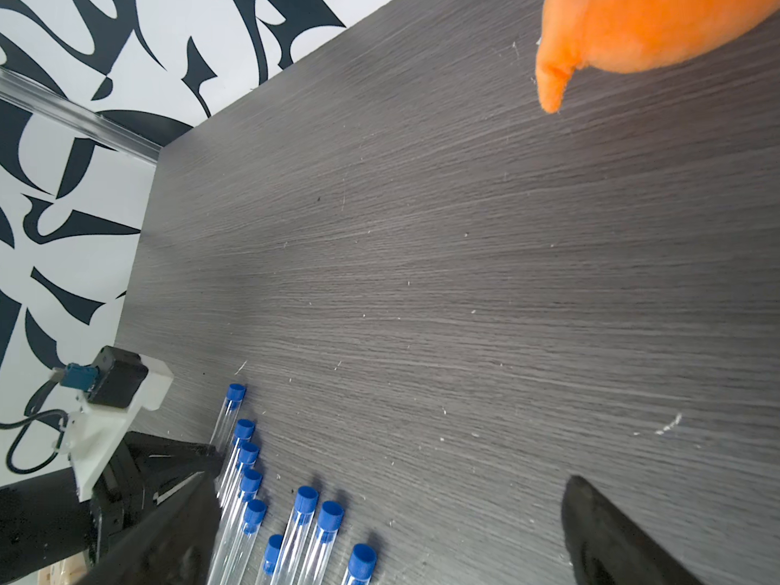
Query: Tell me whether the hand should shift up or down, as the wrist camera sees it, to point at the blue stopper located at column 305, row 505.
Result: It has to go down to point at the blue stopper located at column 305, row 505.
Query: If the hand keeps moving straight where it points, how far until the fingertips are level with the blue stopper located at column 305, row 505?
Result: About 10.5 cm, forward only.
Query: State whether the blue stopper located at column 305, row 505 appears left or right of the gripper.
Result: Should be left.
